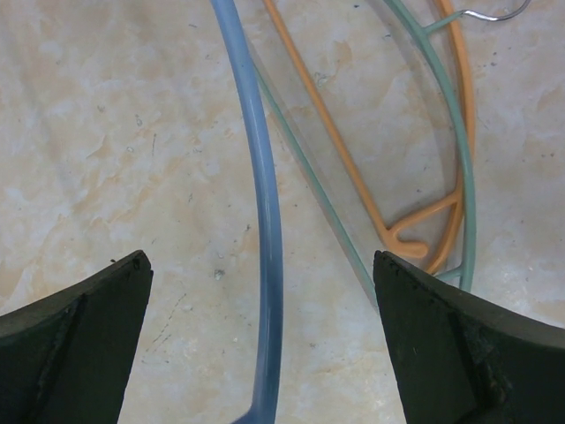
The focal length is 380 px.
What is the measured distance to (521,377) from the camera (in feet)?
0.220

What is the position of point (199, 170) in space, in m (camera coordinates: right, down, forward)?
(-0.067, -0.034, 0.307)

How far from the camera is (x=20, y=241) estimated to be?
32.5 cm

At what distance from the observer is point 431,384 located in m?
0.101

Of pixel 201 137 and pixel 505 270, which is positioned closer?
pixel 505 270

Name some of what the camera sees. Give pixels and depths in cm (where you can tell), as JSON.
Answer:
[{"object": "floor", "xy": [101, 177], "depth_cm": 31.8}, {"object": "blue hanger", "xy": [262, 203]}]

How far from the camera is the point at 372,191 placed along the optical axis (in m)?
0.289

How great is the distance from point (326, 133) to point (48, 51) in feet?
0.857

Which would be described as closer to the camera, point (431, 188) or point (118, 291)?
point (118, 291)

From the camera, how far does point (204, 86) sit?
31.0 centimetres

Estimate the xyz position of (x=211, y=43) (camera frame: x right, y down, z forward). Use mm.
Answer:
(-59, -139, 311)

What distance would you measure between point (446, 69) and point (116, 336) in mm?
283

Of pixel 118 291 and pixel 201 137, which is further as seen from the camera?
pixel 201 137

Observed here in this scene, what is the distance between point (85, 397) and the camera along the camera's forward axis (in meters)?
0.092

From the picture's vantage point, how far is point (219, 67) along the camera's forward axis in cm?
30.8

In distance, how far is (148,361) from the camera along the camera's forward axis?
1.001 feet

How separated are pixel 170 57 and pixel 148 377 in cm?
26.6

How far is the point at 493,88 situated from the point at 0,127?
0.414 metres
